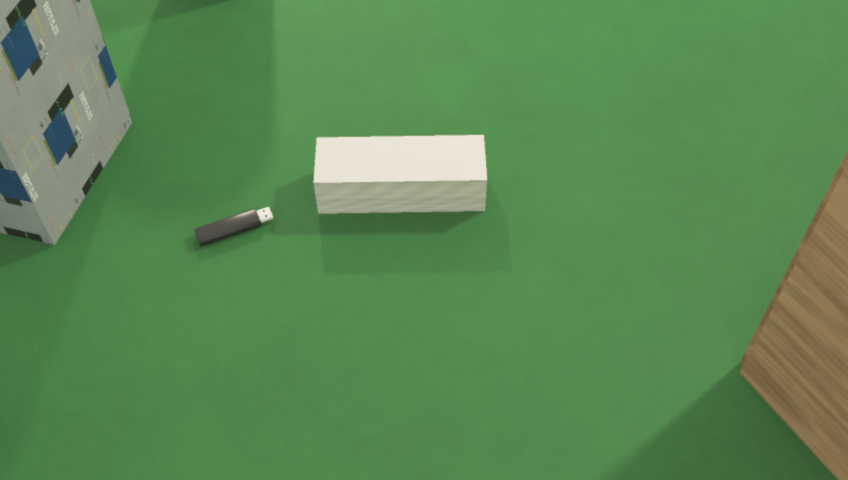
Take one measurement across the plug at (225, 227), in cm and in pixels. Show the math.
True size ≈ 4.0 cm
Edge pixels: (197, 237), (271, 213)
Size in the image = √((271 − 197)² + (237 − 213)²) = 78 px
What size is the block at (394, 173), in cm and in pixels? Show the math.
True size ≈ 8.7 cm
Edge pixels: (314, 175), (486, 172)
Size in the image = √((486 − 314)² + (175 − 172)²) = 172 px
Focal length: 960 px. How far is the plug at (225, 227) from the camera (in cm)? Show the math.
Depth = focal length × true size ÷ size in the image = 960 × 4.0 ÷ 78 = 49.2 cm
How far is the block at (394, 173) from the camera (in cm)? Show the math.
Depth = focal length × true size ÷ size in the image = 960 × 8.7 ÷ 172 = 48.6 cm
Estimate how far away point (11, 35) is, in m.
0.419
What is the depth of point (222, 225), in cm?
48.9
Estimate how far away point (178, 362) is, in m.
0.447
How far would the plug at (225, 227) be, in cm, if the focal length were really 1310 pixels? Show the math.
Depth = focal length × true size ÷ size in the image = 1310 × 4.0 ÷ 78 = 67.2 cm
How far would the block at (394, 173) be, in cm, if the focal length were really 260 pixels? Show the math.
Depth = focal length × true size ÷ size in the image = 260 × 8.7 ÷ 172 = 13.2 cm
